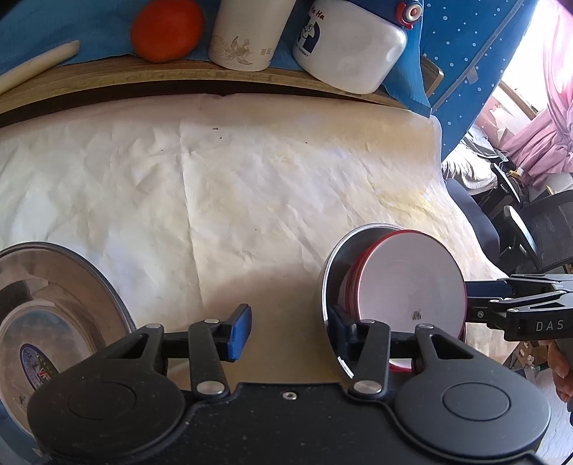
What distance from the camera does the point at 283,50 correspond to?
244mm

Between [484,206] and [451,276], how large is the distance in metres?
1.278

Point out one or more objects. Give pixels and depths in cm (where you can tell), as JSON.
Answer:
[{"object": "pale stick", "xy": [36, 66]}, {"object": "paper-covered table", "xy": [250, 186], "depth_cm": 23.1}, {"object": "white canister", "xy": [247, 32], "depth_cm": 17.9}, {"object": "grey metal bowl", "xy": [335, 264], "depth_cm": 15.5}, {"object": "orange fruit", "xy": [166, 28]}, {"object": "wooden shelf", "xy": [178, 77], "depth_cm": 19.9}]

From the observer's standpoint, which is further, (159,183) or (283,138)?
(283,138)

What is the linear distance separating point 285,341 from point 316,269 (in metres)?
0.063

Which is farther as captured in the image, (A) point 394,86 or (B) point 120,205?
(A) point 394,86

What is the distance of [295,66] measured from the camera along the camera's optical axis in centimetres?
25.1

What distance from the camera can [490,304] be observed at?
144mm

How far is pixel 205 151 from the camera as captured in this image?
0.236 meters

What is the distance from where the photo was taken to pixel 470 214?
0.983 m

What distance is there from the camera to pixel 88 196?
0.563 ft

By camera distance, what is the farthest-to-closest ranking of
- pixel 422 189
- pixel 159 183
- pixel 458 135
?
1. pixel 458 135
2. pixel 422 189
3. pixel 159 183

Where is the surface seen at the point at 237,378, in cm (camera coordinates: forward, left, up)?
(14.9, 3.2, -8.2)

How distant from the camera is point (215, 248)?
0.190 metres

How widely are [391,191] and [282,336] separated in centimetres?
21.6

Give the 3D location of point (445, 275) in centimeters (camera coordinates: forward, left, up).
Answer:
(15.9, -10.5, -2.0)

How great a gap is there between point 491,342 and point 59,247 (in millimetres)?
385

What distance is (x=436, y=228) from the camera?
0.953 feet
